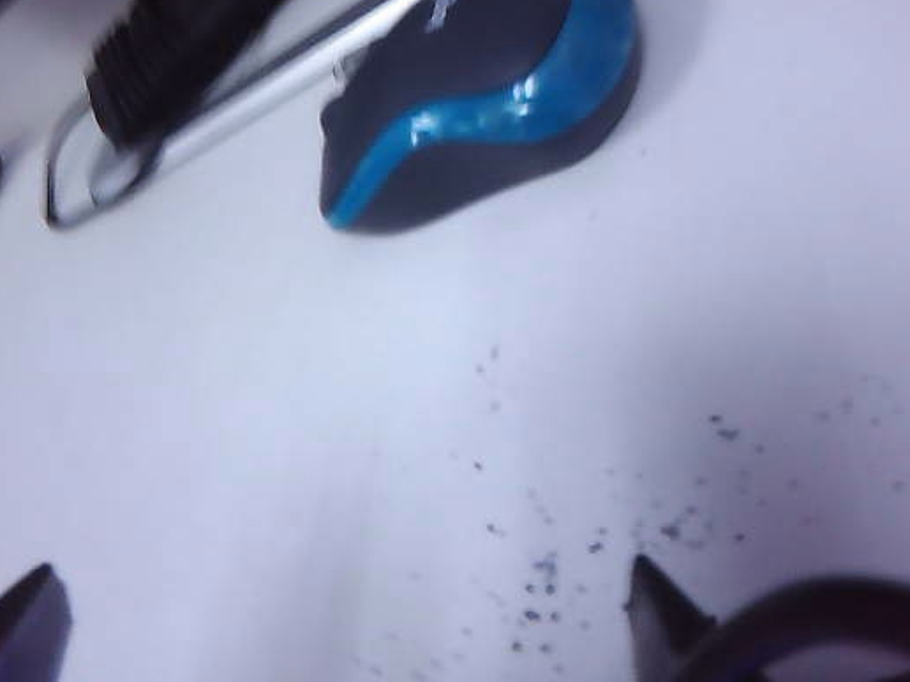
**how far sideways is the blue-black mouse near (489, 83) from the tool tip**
Roughly 2.1 cm right for the blue-black mouse near (489, 83).

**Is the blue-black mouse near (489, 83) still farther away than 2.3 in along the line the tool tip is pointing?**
Yes

